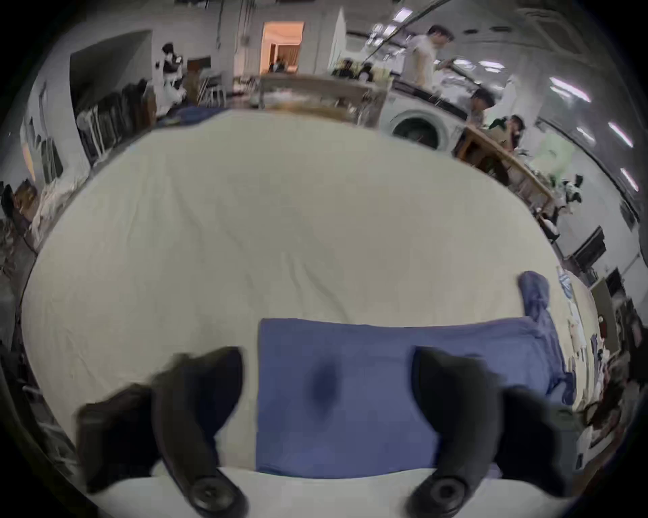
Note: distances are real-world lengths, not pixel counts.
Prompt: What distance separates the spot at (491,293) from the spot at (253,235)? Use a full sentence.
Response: The straight-line distance between the spot at (491,293) and the spot at (253,235) is 40.3 cm.

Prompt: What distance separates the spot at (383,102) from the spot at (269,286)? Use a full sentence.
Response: The straight-line distance between the spot at (383,102) and the spot at (269,286) is 127.2 cm.

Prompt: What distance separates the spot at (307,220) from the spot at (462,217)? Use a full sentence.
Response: The straight-line distance between the spot at (307,220) and the spot at (462,217) is 36.9 cm.

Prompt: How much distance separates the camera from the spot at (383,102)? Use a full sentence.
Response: The range from the camera to the spot at (383,102) is 88.0 cm.

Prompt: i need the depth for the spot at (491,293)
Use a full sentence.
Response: In camera coordinates, the spot at (491,293) has a depth of 25.5 cm.

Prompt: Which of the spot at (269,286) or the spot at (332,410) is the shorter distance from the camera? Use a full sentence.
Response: In the depth comparison of the spot at (269,286) and the spot at (332,410), the closer one is the spot at (332,410).

